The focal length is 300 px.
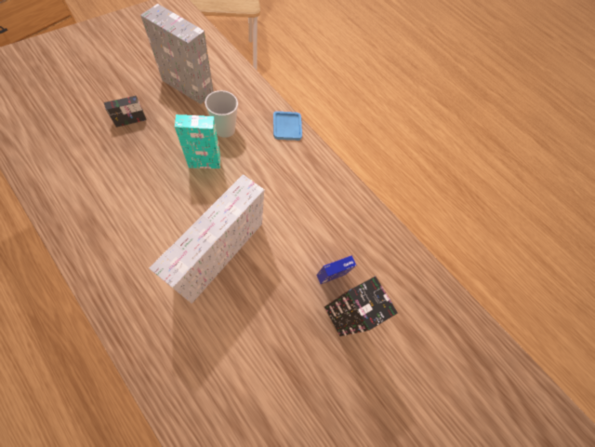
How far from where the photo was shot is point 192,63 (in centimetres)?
82.4

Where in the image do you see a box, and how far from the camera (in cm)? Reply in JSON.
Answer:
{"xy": [361, 308], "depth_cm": 56.3}

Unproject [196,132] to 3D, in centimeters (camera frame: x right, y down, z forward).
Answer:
(-24.2, -21.7, 72.9)

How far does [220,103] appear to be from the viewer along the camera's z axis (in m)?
0.882

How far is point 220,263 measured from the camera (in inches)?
28.23

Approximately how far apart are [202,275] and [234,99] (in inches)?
19.68

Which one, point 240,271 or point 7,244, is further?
point 7,244

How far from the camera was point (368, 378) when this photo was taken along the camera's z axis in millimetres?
710

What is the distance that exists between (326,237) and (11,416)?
58.16 inches

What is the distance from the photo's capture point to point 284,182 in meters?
0.887

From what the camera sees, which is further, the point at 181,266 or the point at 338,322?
the point at 338,322

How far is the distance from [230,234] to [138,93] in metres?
0.626

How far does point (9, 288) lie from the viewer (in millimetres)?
1396

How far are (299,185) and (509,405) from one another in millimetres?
756

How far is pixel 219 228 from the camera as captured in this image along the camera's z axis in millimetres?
605

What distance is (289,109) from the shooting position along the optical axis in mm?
997

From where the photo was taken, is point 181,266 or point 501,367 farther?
point 501,367

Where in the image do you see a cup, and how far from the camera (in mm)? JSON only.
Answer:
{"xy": [222, 106], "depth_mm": 892}

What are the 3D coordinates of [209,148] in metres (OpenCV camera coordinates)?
(-0.227, -0.194, 0.787)
